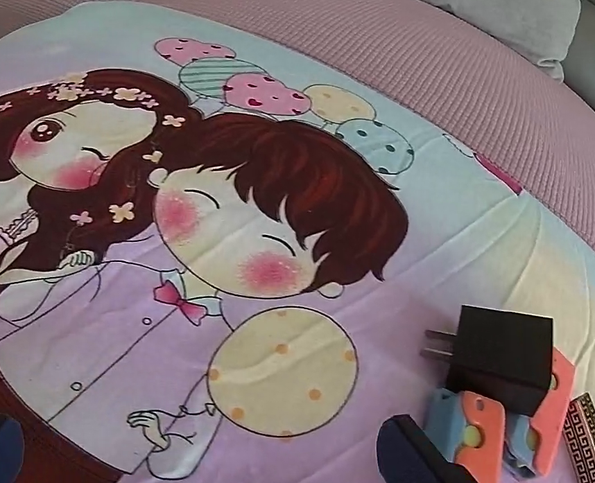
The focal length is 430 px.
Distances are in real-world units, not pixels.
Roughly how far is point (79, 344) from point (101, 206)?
0.256 feet

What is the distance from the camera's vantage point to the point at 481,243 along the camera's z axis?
0.26 metres

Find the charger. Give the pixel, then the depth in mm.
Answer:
(501, 365), 170 mm

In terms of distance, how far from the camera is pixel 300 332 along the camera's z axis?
0.628 ft

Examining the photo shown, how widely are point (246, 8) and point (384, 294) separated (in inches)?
15.78

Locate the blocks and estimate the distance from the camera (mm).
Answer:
(486, 436), 162 mm

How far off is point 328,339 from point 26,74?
0.29 metres

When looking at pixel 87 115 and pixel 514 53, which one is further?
pixel 514 53

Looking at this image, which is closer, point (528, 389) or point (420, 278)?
point (528, 389)

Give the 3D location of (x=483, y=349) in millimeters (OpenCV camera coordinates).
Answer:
(87, 45, 178)

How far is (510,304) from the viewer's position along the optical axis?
0.24m

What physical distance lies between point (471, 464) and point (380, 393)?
54 millimetres

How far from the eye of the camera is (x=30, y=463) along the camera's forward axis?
0.12m

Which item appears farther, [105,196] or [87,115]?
[87,115]

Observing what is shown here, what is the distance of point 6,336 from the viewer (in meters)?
0.15

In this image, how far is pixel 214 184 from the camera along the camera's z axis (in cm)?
22.7

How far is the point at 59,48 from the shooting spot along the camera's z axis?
0.29 metres

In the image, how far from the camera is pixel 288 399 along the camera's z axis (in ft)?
0.56

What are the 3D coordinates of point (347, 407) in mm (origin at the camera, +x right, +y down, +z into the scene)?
(24, 70, 175)
